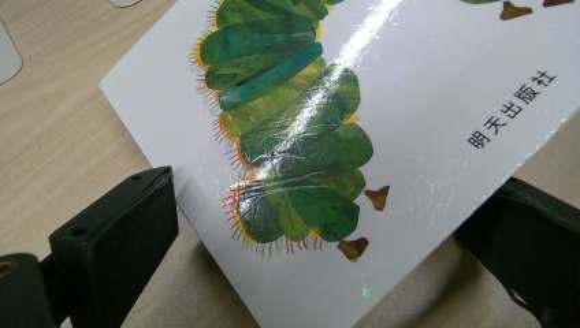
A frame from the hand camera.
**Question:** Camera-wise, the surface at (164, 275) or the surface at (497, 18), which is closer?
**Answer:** the surface at (497, 18)

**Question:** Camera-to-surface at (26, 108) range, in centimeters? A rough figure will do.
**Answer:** about 14 centimeters

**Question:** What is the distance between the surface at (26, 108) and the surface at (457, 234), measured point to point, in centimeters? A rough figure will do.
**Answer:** about 19 centimeters

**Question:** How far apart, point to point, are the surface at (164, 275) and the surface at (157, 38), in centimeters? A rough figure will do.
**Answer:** about 9 centimeters

